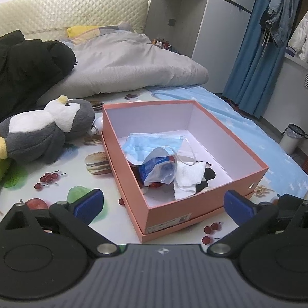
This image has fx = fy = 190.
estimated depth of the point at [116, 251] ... 6.0 cm
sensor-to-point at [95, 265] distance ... 5.2 cm
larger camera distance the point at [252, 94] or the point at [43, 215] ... the point at [252, 94]
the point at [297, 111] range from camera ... 172.5 cm
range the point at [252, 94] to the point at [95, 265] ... 247.0 cm
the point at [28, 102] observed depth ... 50.9 cm
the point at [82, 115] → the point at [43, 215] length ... 45.7 cm
